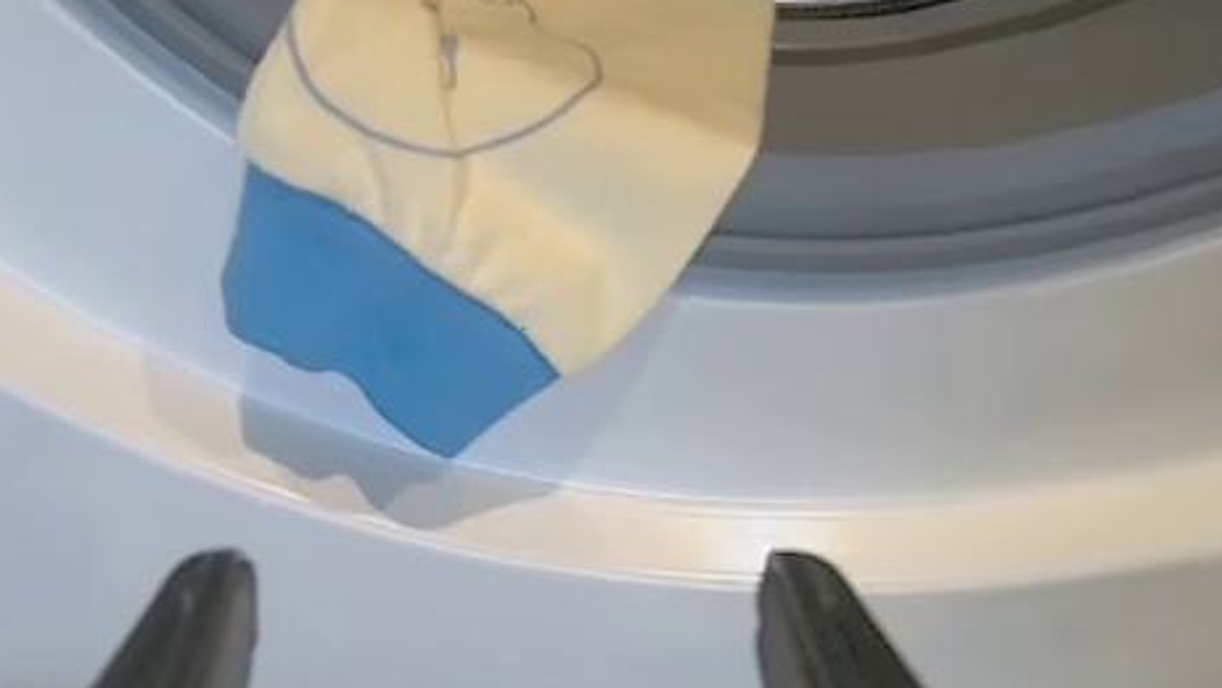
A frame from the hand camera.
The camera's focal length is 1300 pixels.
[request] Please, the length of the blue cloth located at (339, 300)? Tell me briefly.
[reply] Estimated 61 mm.
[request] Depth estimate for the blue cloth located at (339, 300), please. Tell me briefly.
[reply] Estimated at 240 mm.
